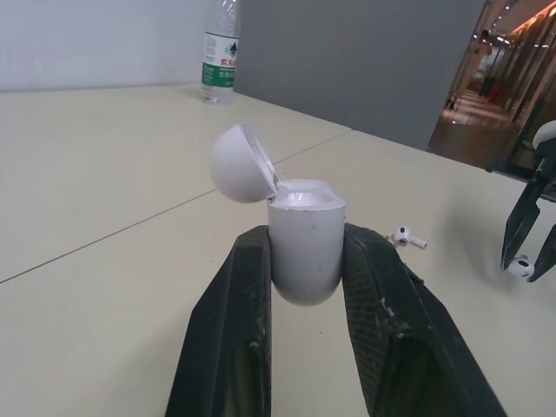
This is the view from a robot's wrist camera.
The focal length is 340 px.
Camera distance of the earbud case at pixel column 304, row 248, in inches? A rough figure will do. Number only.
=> 3
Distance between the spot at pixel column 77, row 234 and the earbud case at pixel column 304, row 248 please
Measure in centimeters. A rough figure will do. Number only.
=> 23
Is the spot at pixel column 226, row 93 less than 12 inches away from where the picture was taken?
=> No.
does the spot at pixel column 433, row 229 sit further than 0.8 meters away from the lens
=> No.
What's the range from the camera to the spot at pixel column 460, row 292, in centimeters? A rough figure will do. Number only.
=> 27
